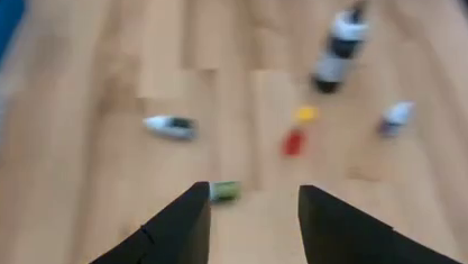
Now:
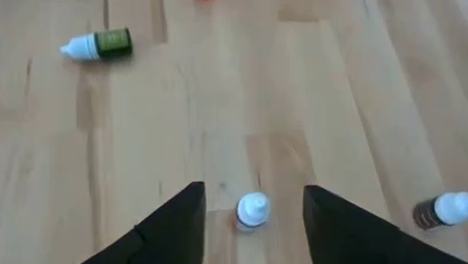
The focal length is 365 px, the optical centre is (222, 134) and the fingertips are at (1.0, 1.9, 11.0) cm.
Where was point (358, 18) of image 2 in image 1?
[411, 180]
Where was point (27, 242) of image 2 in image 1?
out of view
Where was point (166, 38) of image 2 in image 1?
[259, 186]
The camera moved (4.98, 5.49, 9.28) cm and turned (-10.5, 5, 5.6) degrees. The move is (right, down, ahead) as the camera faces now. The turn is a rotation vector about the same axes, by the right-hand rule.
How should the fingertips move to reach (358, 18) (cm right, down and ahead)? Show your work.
In image 1: (411, 180)
Lens distortion: small
With the camera's turn undone = (411, 180) rotated by (10.5, -5, -5.6) degrees = (372, 96)
Disparity in y = 96 - 18 = 78 px
Pixels from centre = 96 - 134 = -38 px
Depth = (focal length * move down - pixels from centre * move ahead) / disparity = (365 * 5.49 - (-38) * 9.28) / 78 = (2003.85 - (-352.64)) / 78 = 2356.49 / 78 = 30.2 cm
Right of the camera ~ 11.4 cm
Down from the camera ~ -9.7 cm
From the fingertips = (right, down, depth) - fingertips = (11.4, -9.7, 30.2) - (1.0, 1.9, 11.0) = (10.4, -11.6, 19.2) cm
Would the fingertips close on that exact spot? no
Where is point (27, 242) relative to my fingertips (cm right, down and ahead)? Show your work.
In image 1: out of view, so can't triangulate
Depth by eye ~ 21.1 cm
Right of the camera = (x - centre x) * depth / focal length = (27 - 222) * 21.1 / 365 = -11.3 cm
Down from the camera = (y - centre y) * depth / focal length = (242 - 134) * 21.1 / 365 = 6.2 cm
From the fingertips = (right, down, depth) - fingertips = (-11.3, 6.2, 21.1) - (1.0, 1.9, 11.0) = (-12.3, 4.3, 10.1) cm
Would the fingertips close on that exact spot? no
